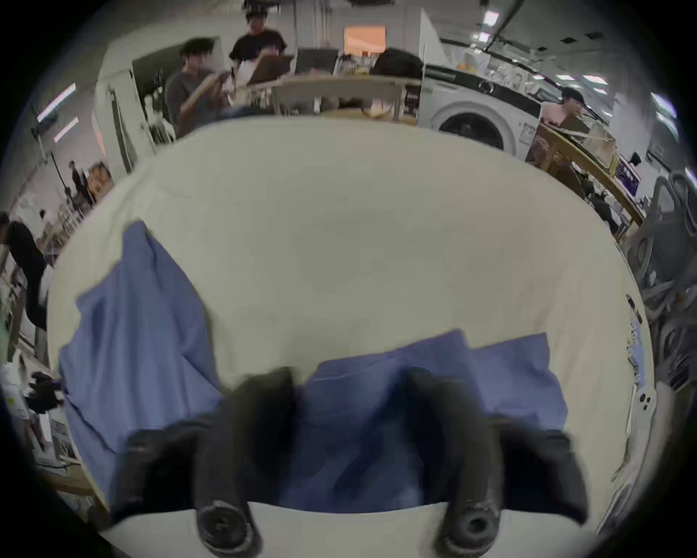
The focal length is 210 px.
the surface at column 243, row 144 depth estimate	44 centimeters
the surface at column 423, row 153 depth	38 centimeters
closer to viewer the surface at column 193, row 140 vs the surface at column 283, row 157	the surface at column 283, row 157
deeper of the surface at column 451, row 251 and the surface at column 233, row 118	the surface at column 233, row 118
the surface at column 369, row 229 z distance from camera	22 centimeters
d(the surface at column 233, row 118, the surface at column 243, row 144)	102 centimeters
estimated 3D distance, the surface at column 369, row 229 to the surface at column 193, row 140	98 centimeters
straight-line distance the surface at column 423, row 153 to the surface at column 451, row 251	31 centimeters
